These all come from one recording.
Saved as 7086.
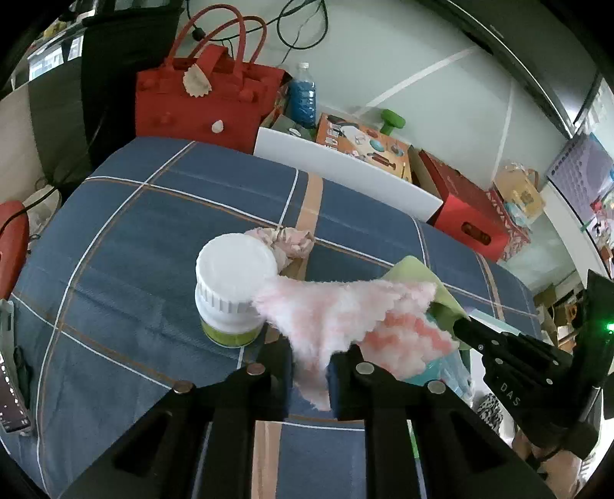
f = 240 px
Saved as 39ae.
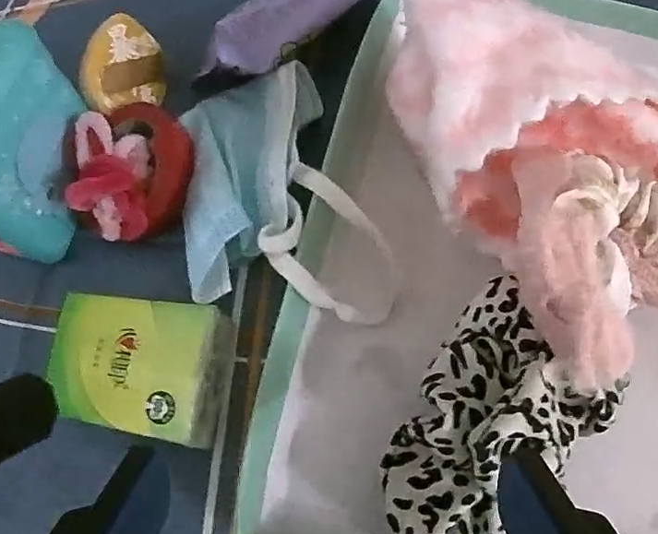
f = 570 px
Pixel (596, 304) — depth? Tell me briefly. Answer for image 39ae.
Roughly 115 mm.

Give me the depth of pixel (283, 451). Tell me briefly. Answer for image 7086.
I'd say 158 mm.

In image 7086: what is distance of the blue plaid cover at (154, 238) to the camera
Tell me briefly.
Roughly 223 mm.

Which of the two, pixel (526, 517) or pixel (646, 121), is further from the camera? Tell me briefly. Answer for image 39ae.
I'd go with pixel (646, 121).

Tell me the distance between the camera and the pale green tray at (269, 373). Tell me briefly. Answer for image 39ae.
Depth: 167 mm.

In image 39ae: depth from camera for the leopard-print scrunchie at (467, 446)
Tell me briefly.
Depth: 146 mm.

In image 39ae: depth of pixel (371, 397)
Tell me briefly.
Estimated at 184 mm.

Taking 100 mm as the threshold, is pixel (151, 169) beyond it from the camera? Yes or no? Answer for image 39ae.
yes

